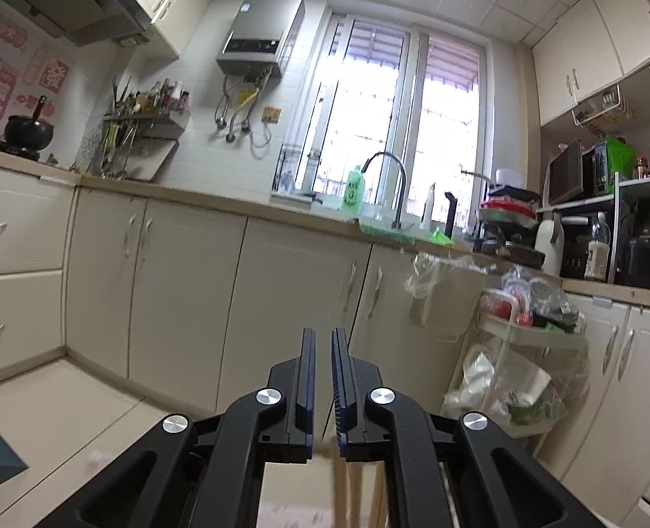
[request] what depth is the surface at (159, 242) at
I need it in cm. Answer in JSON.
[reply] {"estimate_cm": 86.4}
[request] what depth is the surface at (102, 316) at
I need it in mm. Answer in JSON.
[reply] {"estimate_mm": 882}
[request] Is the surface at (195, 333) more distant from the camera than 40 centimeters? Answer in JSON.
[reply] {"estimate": true}
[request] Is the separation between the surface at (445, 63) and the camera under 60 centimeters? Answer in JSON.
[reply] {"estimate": false}
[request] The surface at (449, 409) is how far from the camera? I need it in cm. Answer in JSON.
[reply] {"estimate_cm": 75.4}
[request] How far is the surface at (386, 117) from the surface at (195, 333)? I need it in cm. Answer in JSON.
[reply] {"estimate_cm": 143.4}
